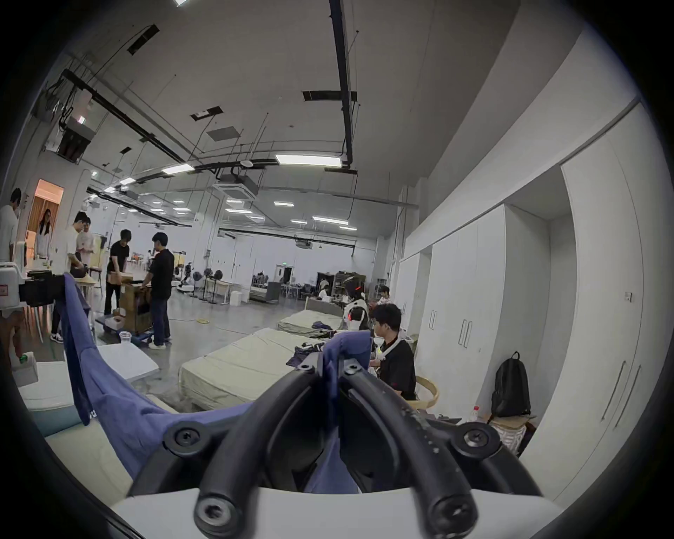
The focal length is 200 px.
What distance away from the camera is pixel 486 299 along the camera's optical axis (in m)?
1.401

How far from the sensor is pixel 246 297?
21.926 ft

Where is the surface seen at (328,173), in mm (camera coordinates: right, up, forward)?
(-304, 3311, 6260)

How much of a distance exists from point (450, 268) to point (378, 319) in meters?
1.454

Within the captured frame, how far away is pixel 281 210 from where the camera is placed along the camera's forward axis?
775.8 centimetres

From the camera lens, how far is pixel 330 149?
5130mm

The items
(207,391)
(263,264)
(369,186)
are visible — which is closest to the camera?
(207,391)

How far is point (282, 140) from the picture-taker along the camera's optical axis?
4919mm

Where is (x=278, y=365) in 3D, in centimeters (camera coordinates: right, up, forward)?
(-59.8, -97.3, 183.7)

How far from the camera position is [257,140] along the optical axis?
479.7 cm

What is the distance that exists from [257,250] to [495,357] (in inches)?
324.83

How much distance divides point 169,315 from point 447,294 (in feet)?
17.554

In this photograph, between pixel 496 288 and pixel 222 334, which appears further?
pixel 222 334

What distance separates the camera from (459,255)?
6.724 ft

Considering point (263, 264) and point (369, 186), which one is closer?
point (369, 186)

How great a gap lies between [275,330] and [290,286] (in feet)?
15.504

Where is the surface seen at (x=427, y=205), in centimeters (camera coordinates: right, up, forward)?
(274.4, 200.0, 549.3)

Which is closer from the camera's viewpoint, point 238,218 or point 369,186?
point 369,186

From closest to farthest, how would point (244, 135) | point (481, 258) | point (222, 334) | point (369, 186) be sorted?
point (481, 258) < point (222, 334) < point (244, 135) < point (369, 186)

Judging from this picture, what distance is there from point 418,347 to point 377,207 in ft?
18.370

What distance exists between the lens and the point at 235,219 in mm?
7947

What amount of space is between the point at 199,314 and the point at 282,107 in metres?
5.510

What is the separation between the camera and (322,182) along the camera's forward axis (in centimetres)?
657.0
